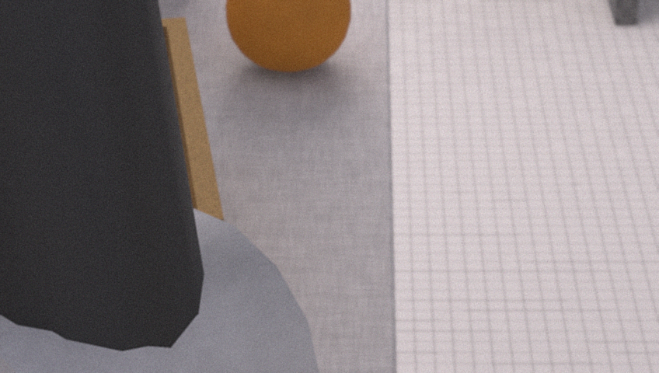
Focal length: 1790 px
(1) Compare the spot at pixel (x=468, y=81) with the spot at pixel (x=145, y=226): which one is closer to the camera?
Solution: spot at pixel (x=145, y=226)
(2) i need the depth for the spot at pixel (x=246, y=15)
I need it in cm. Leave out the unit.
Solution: 96.3
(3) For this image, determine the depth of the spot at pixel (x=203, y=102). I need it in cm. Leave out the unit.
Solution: 96.3
